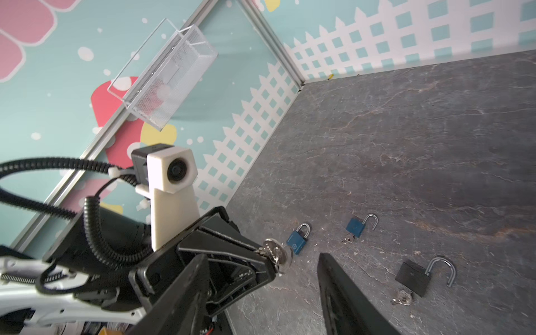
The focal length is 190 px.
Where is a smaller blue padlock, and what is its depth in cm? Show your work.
Location: (296, 241)
Endpoints: (292, 248), (308, 223)
Apparent size = √((308 - 292)² + (248 - 223)²) = 30 px
True size ≈ 6.2 cm
Distance = focal length × true size / apparent size = 190 × 6.2 / 30 = 39.3 cm
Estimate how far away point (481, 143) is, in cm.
29.4
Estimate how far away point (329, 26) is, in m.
0.553
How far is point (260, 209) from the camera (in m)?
0.561
